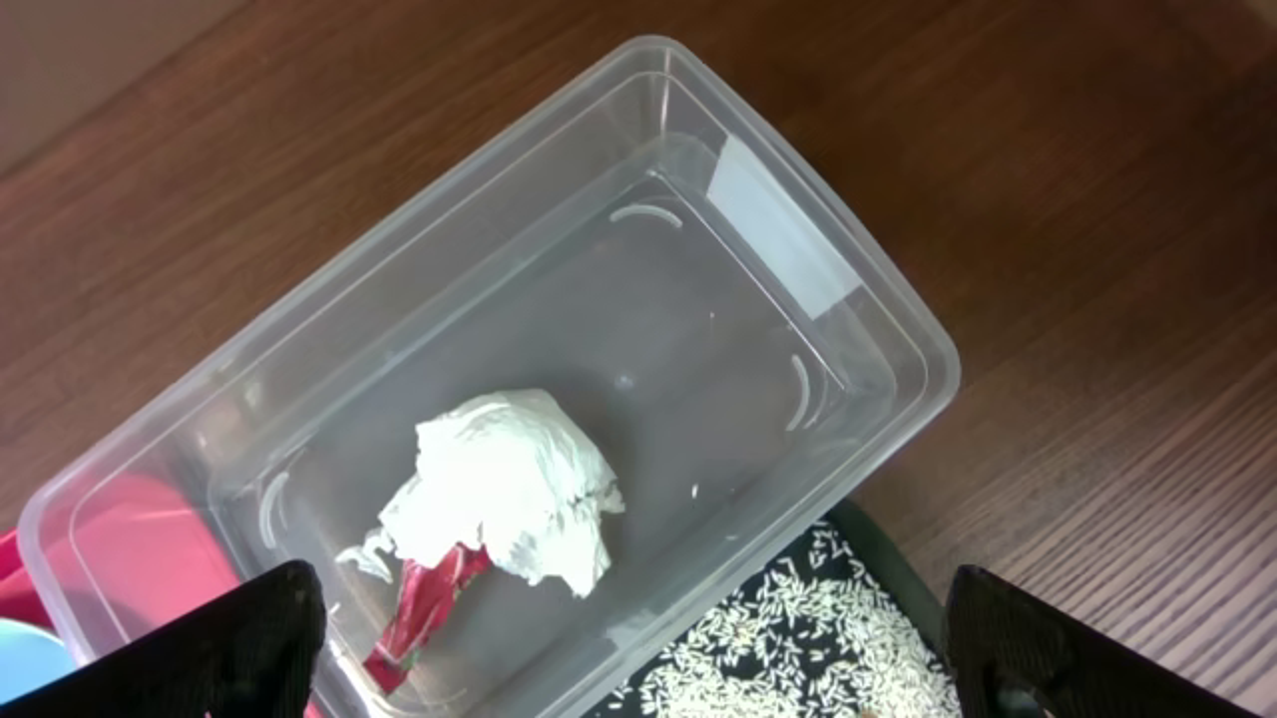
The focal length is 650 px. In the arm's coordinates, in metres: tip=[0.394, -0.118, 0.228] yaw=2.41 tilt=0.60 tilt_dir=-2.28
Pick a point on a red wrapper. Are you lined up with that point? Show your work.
Red wrapper: at (431, 587)
Where the gripper would land if lowered vertically: (641, 506)
Error right in the picture ≈ -0.097 m
Error up in the picture ≈ -0.037 m
Picture right, in the arm's axes = (cos(yaw), sin(yaw)) = (cos(2.41), sin(2.41)) = (-0.744, 0.668)
Picture up, in the arm's axes = (-sin(yaw), cos(yaw)) = (-0.668, -0.744)
Move = error right × picture right + error up × picture up = -0.097 × (-0.744, 0.668) + (-0.037) × (-0.668, -0.744) = (0.097, -0.037) m
New position = tip + move = (0.394, -0.118) + (0.097, -0.037) = (0.491, -0.155) m
Length of the move = √(0.097² + (-0.037)²) = 0.104 m
Lined up (within 0.02 m)? 0.104 ≥ 0.02, so no
